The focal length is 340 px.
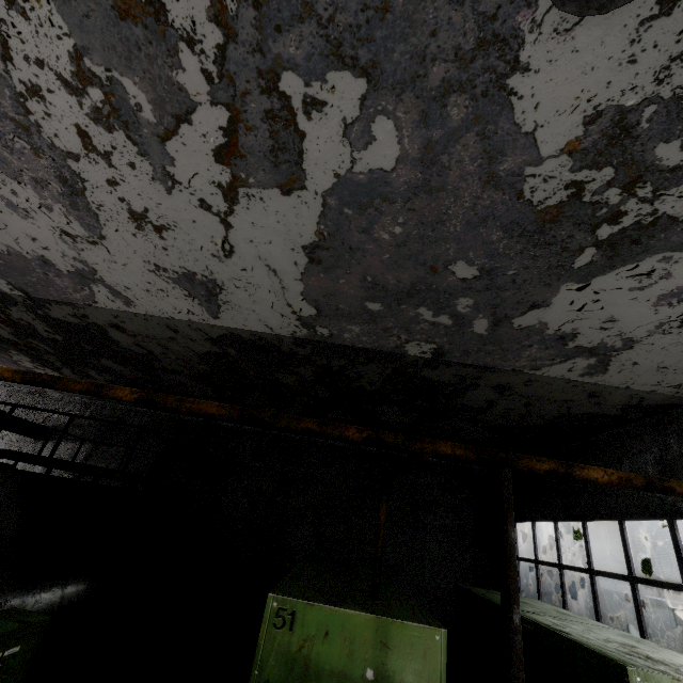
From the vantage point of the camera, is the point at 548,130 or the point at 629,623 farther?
the point at 629,623

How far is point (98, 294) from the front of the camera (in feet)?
21.5

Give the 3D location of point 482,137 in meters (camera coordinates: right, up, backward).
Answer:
(1.22, 1.76, -2.94)

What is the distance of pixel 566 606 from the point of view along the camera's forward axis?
9031 mm

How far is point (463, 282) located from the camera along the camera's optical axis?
4.57 metres

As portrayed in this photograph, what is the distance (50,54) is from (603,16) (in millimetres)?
4258

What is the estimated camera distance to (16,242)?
5500mm

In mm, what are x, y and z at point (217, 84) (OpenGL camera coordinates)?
(-1064, 2196, -2922)

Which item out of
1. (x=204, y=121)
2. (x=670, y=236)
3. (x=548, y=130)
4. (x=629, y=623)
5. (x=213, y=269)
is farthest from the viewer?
(x=629, y=623)

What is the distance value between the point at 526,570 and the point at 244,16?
810 inches

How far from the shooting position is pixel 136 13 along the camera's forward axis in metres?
2.58

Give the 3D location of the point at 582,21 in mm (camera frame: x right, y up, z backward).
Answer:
(1565, 2078, -2221)

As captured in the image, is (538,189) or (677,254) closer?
(538,189)

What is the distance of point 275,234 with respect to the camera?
4.37 meters

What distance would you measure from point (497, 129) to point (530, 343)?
3.71 metres

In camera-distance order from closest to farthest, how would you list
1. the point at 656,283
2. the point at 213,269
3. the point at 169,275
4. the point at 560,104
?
1. the point at 560,104
2. the point at 656,283
3. the point at 213,269
4. the point at 169,275

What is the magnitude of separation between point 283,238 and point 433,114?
2254 mm

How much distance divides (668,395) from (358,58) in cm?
770

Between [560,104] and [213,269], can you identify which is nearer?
[560,104]

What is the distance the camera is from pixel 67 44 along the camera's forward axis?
284 cm

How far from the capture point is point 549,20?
224 cm

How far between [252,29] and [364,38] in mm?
843

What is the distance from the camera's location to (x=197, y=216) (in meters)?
4.32
